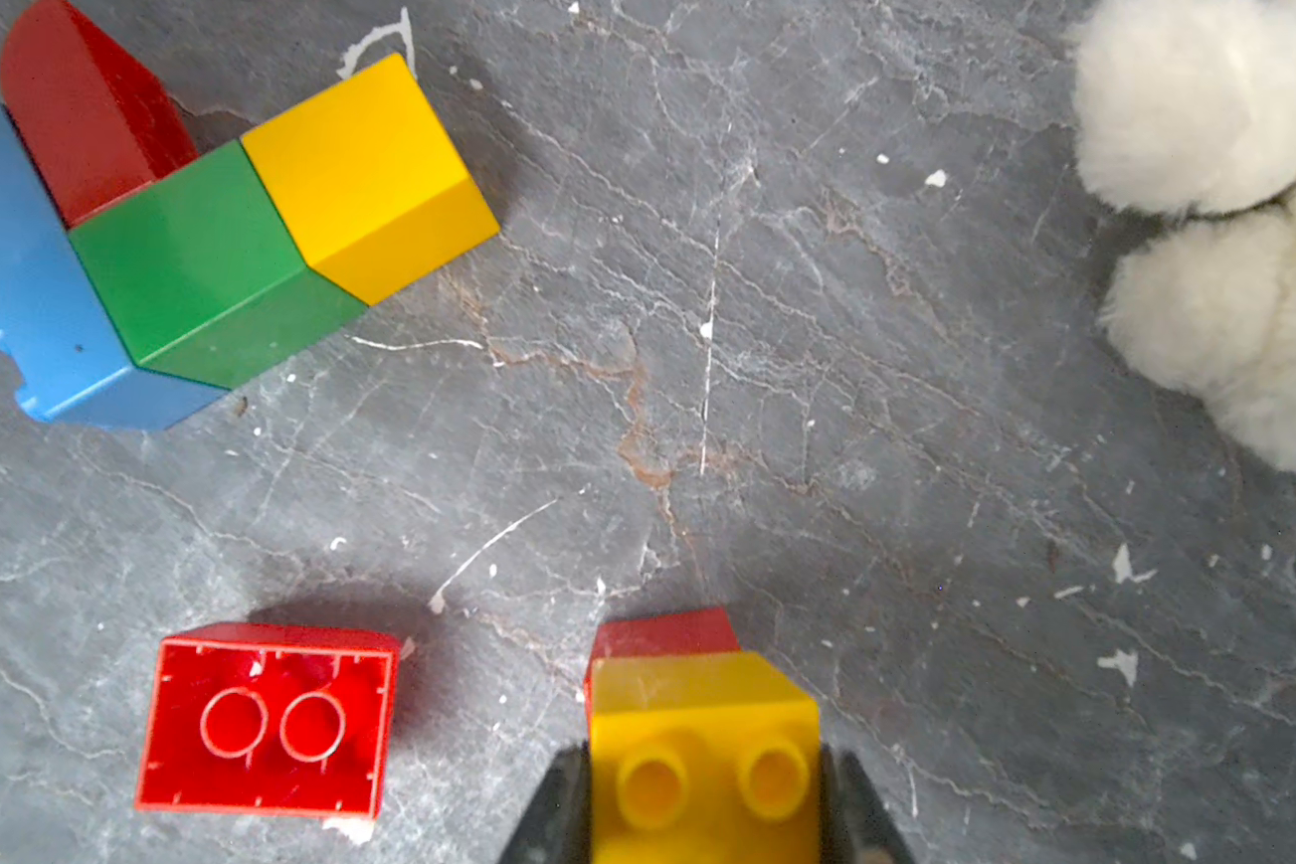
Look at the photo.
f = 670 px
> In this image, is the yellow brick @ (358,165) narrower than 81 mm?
yes
